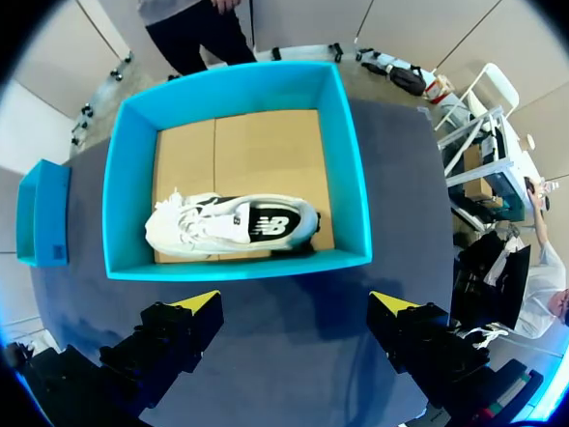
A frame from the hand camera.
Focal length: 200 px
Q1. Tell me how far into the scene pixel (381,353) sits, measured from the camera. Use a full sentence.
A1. The estimated depth of pixel (381,353) from the camera is 33.6 cm.

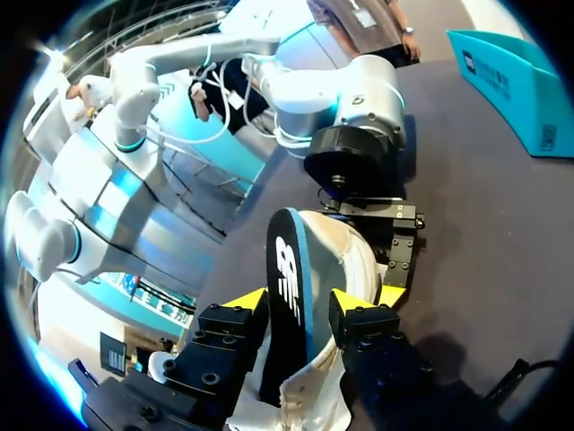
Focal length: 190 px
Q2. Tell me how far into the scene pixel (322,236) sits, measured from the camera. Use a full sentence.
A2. The estimated depth of pixel (322,236) from the camera is 12.2 cm.

